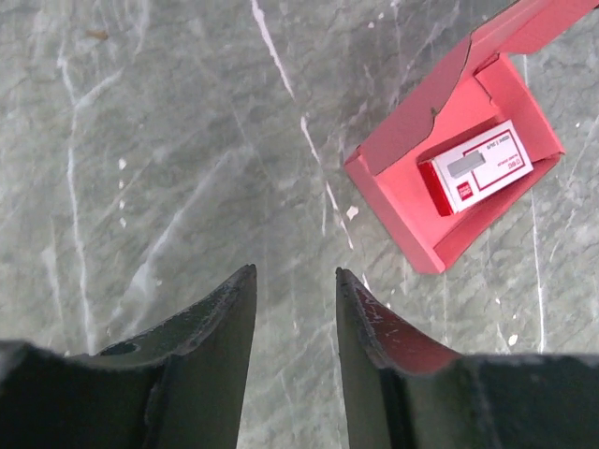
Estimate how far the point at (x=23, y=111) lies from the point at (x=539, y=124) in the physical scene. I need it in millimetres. Roughly 299 millimeters
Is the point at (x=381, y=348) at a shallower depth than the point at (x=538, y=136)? Yes
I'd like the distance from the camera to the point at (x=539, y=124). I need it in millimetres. Roughly 260 millimeters
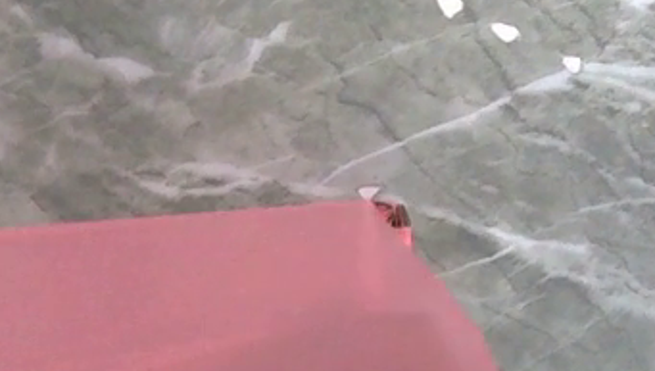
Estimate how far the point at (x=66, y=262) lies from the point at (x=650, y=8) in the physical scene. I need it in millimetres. Roughly 110 millimeters
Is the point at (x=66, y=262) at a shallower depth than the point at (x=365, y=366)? No
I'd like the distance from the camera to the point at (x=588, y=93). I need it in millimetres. Roughly 147 millimeters
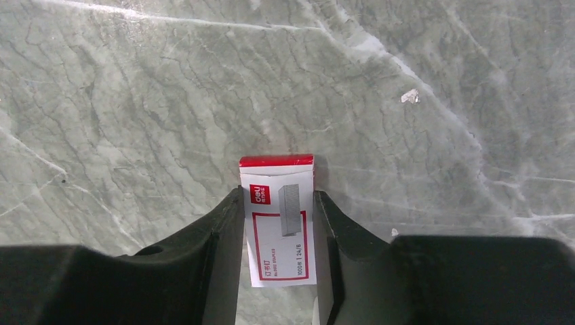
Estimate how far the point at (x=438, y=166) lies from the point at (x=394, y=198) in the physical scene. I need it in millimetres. Roughly 28 millimeters
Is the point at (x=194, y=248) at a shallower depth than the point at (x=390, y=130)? Yes
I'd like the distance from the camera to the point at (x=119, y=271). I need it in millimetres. Roughly 34 millimeters
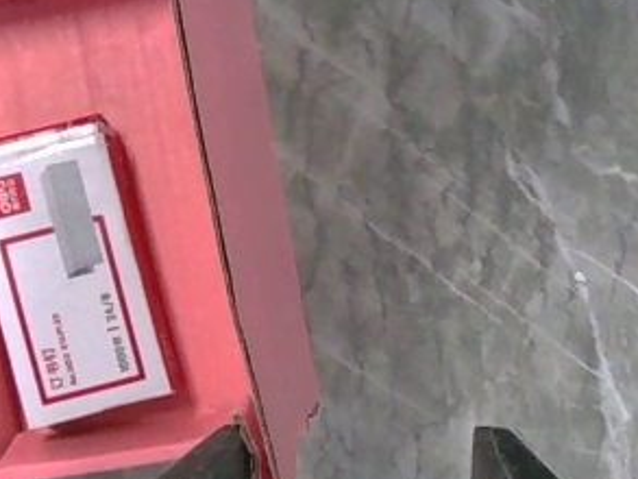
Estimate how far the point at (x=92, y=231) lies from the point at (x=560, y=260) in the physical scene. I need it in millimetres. Roughly 124 millimeters
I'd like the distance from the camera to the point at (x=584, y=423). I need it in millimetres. Roughly 255 millimeters
